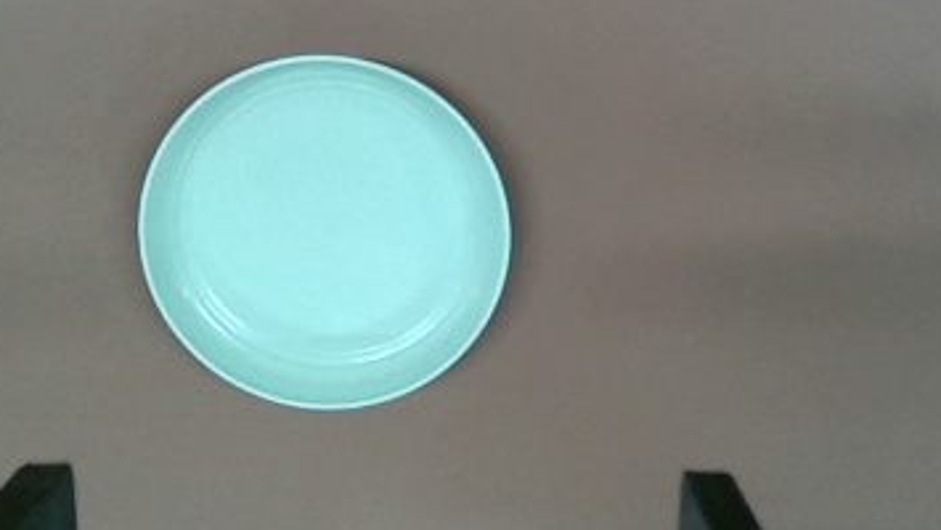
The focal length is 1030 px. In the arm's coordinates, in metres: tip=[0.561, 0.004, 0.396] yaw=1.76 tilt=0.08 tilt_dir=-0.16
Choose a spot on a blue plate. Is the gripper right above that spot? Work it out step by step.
Blue plate: pixel (327, 229)
Going straight down, the gripper lands at: (445, 100)
Error right in the image ≈ -0.066 m
Error up in the image ≈ -0.076 m
Image right, in the arm's axes = (cos(yaw), sin(yaw)) = (cos(1.76), sin(1.76)) = (-0.188, 0.982)
Image up, in the arm's axes = (-sin(yaw), cos(yaw)) = (-0.982, -0.188)
Move = error right × image right + error up × image up = -0.066 × (-0.188, 0.982) + (-0.076) × (-0.982, -0.188) = (0.087, -0.051) m
Target = tip + move = (0.561, 0.004) + (0.087, -0.051) = (0.648, -0.047) m
Length of the move = √(0.087² + (-0.051)²) = 0.101 m
Lined up (within 0.02 m)? 0.101 ≥ 0.02, so no
